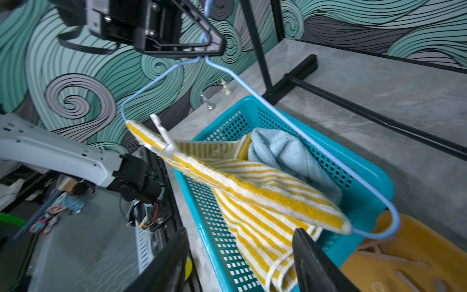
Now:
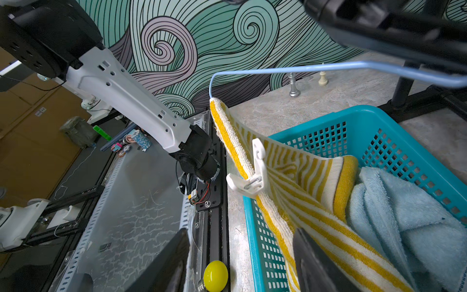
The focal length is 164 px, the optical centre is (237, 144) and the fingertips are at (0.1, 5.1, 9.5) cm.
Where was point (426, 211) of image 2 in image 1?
[282, 139]
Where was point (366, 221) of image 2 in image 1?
[256, 158]
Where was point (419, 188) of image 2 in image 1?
[279, 130]
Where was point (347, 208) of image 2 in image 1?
[247, 157]
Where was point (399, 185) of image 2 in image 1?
[268, 132]
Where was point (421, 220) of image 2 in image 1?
[280, 144]
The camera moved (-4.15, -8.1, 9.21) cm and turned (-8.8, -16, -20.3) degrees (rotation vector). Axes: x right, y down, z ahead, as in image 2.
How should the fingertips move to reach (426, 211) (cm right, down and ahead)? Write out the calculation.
In image 1: (282, 139)
Lens distortion: small
Without the rotation = (282, 139) rotated by (8.8, 16, 20.3) degrees = (340, 139)
Shift in x = 340 - 426 = -86 px
Pixels from centre = 340 - 237 = 103 px
Depth = (focal length * move right - pixels from centre * move ahead) / shift = (164 * (-4.15) - 103 * 9.21) / (-86) = (-680.6 - 948.63) / (-86) = -1629.23 / (-86) = 18.9 cm
Right of the camera: about 21.8 cm
Down from the camera: about 7.3 cm
From the fingertips = (right, down, depth) - fingertips = (21.8, 7.3, 18.9) - (0.1, 5.1, 9.5) = (21.7, 2.2, 9.4) cm
Is that point where the fingertips would close? no
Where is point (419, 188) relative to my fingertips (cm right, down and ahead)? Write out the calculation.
In image 1: (279, 130)
Lens distortion: small
Without the rotation = (279, 130) rotated by (8.8, 16, 20.3) degrees = (341, 128)
Shift in x = 341 - 419 = -78 px
Pixels from centre = 341 - 237 = 104 px
Depth = (focal length * move right - pixels from centre * move ahead) / shift = (164 * (-4.15) - 104 * 9.21) / (-78) = (-680.6 - 957.84) / (-78) = -1638.44 / (-78) = 21.0 cm
Right of the camera: about 23.3 cm
Down from the camera: about 5.4 cm
From the fingertips = (right, down, depth) - fingertips = (23.3, 5.4, 21.0) - (0.1, 5.1, 9.5) = (23.2, 0.3, 11.5) cm
Is that point where the fingertips would close? no
